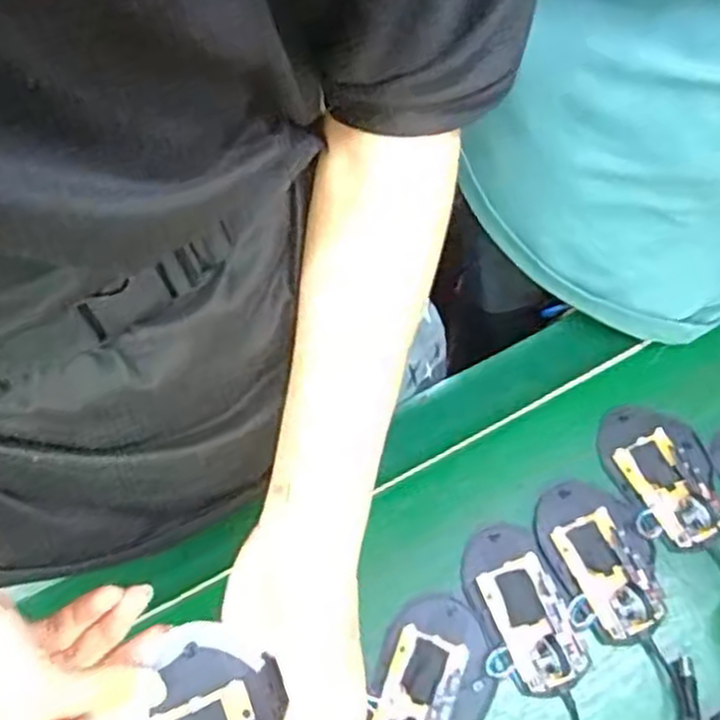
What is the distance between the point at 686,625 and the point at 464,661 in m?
0.148

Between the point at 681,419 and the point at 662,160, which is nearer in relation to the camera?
the point at 662,160

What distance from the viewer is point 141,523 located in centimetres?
43.4

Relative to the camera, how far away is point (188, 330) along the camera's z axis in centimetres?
34.8

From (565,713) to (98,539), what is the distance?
0.303 m

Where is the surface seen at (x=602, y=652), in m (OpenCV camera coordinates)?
(0.158, 0.190, 0.498)

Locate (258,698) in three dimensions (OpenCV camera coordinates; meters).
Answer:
(-0.047, 0.157, 0.359)

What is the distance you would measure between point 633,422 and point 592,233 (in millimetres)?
151

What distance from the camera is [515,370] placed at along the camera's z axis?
60.6 cm

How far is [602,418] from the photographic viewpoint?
57.8cm

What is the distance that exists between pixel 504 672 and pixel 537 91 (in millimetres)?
371

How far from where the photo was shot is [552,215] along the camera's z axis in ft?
1.717

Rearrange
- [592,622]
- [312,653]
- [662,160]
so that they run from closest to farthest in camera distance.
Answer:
[312,653], [662,160], [592,622]

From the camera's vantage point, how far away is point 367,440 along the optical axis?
37.5 centimetres

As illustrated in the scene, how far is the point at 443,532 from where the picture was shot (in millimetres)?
544

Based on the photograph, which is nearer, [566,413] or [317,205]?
[317,205]

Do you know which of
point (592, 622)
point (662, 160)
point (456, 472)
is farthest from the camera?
point (456, 472)

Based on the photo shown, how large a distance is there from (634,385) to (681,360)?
0.047 m

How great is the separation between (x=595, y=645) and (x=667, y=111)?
1.101 ft

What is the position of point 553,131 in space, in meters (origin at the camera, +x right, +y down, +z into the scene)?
(0.124, -0.146, 0.489)

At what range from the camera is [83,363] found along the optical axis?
33.9 centimetres

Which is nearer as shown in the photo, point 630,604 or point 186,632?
point 186,632

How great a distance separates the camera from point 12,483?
36.8cm
